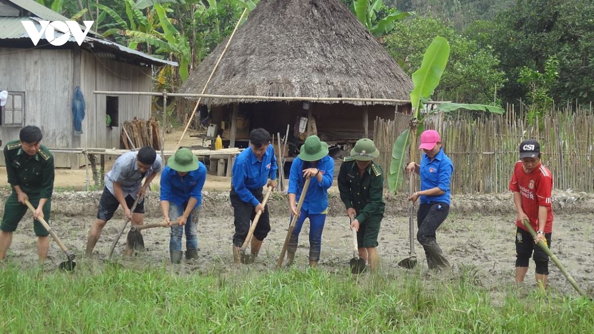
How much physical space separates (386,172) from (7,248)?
21.2 feet

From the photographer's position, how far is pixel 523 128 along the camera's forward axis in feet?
35.8

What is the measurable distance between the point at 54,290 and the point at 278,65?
32.3 feet

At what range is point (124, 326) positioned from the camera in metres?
4.62

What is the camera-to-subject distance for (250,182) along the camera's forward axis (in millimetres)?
6816

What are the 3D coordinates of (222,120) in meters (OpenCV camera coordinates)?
(-1.83, -1.15, 16.05)

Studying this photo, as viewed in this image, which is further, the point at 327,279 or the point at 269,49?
the point at 269,49

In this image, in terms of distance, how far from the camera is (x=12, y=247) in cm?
756

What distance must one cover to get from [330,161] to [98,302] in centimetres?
264

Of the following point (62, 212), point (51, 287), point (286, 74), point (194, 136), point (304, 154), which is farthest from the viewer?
point (194, 136)

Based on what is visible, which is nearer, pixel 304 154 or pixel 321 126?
pixel 304 154

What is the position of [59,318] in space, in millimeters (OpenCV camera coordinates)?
(-1706, 1087, 4691)

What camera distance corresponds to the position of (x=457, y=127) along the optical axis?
10688 millimetres

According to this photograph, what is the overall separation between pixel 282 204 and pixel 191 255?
3619mm

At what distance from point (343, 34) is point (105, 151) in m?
6.67

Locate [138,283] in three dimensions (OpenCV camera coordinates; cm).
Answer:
(-132, 97, 543)

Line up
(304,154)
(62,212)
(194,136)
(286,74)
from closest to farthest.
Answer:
(304,154) → (62,212) → (286,74) → (194,136)

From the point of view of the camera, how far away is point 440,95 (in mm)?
19734

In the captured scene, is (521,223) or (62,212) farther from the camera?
(62,212)

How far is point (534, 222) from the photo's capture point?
229 inches

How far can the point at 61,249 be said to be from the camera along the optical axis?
6.61 metres

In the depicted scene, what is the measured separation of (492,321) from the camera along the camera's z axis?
4684mm

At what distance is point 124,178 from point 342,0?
1732 cm
